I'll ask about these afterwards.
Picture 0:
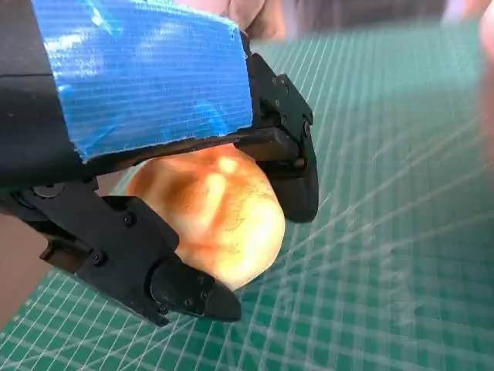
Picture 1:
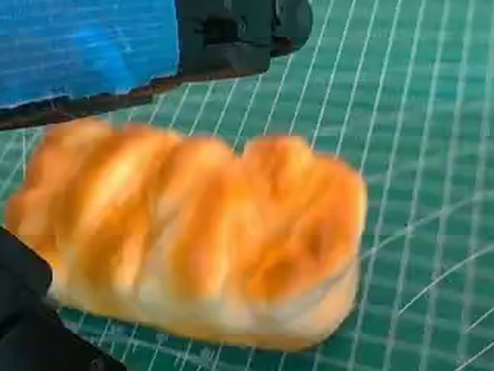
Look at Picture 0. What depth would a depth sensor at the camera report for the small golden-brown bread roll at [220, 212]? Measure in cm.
11.6 cm.
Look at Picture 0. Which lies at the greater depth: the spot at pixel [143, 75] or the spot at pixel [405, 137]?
The spot at pixel [405, 137].
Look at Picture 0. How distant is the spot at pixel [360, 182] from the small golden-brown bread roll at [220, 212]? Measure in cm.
10.8 cm.
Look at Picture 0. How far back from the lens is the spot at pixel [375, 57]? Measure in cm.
29.3 cm.
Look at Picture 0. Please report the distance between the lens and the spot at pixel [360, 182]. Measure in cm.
18.7 cm.
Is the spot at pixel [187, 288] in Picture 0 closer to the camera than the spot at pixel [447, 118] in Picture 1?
Yes.
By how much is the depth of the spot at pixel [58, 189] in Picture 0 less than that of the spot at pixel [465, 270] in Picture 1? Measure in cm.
12.8 cm.
